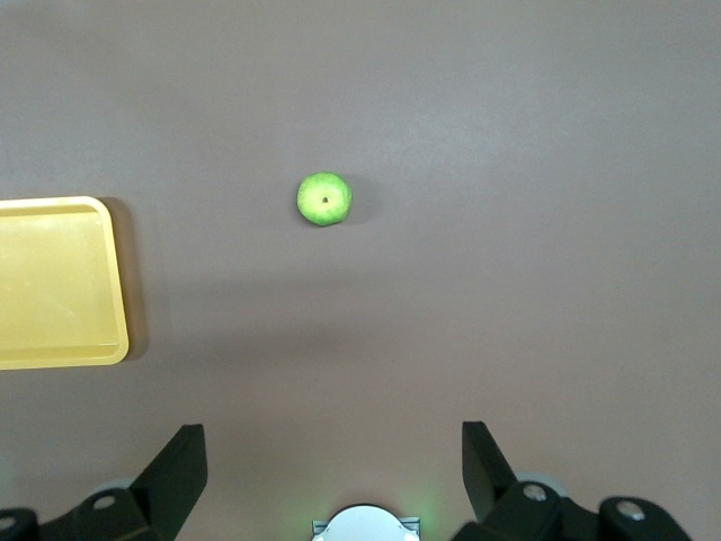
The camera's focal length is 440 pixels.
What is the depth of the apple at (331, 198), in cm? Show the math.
Physical size ≈ 7.5 cm
Edges: (297, 198), (352, 198)
Size in pixels = 352 − 297 = 55 px
Depth = focal length × physical size ÷ size in pixels = 440 × 7.5 ÷ 55 = 60.0 cm
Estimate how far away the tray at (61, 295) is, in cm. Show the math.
Physical size ≈ 26.4 cm
Edges: (56, 198), (64, 365)
Size in pixels = √((64 − 56)² + (365 − 198)²) = 167 px
Depth = focal length × physical size ÷ size in pixels = 440 × 26.4 ÷ 167 = 69.6 cm
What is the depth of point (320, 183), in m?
0.60
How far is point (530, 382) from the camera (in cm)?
70.8
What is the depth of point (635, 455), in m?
0.73
